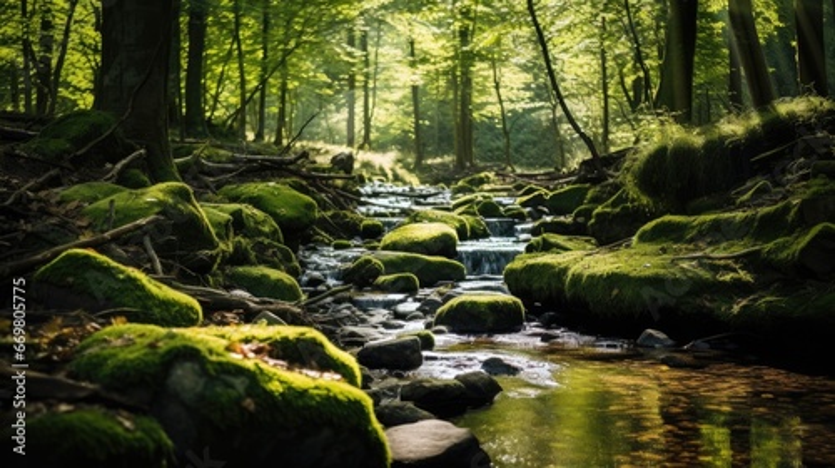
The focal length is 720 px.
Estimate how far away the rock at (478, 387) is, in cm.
587.1
